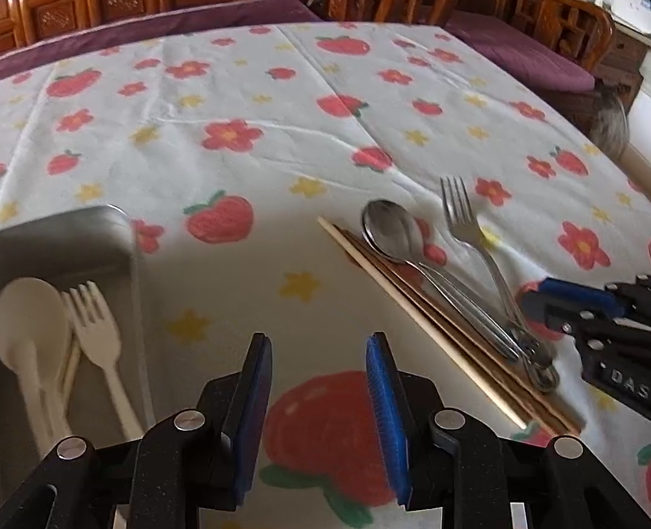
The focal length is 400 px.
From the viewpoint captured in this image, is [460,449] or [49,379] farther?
[49,379]

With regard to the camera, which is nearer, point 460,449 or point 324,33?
point 460,449

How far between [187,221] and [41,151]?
20.5 centimetres

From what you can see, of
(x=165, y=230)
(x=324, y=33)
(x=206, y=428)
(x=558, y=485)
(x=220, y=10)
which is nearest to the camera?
(x=558, y=485)

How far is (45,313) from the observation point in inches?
7.32

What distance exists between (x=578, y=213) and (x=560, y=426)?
0.726ft

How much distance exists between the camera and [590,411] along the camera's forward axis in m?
0.203

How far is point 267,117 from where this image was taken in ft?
1.199

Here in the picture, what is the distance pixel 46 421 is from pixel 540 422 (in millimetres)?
270

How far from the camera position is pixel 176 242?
0.850ft

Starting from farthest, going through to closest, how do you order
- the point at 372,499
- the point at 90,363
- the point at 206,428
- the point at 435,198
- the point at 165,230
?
the point at 435,198 → the point at 165,230 → the point at 90,363 → the point at 372,499 → the point at 206,428

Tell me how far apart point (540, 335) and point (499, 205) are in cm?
12.7

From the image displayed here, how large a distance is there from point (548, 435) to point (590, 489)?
17.4 centimetres

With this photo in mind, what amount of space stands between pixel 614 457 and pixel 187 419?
0.835 ft

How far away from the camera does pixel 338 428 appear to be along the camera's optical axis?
193 millimetres

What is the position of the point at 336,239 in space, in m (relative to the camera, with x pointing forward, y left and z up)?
(0.272, -0.008, 0.017)

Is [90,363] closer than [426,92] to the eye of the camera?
Yes

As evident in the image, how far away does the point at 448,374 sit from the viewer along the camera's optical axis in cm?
21.8

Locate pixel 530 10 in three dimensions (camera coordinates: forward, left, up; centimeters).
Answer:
(111.5, -77.4, 93.3)

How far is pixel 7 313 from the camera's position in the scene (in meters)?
0.176

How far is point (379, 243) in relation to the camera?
264 mm

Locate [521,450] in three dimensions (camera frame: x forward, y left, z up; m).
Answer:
(0.070, -0.041, -0.040)

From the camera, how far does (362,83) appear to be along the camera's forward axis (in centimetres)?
43.7
